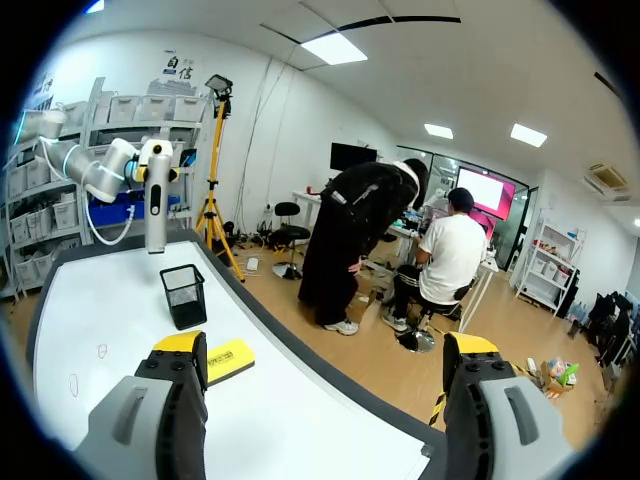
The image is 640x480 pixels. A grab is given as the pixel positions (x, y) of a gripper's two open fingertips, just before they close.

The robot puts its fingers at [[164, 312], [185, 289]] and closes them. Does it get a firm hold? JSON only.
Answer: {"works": true}

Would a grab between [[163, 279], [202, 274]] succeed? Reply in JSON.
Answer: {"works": false, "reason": "slips"}

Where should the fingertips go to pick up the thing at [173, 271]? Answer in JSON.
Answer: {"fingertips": [[165, 301], [205, 287]]}

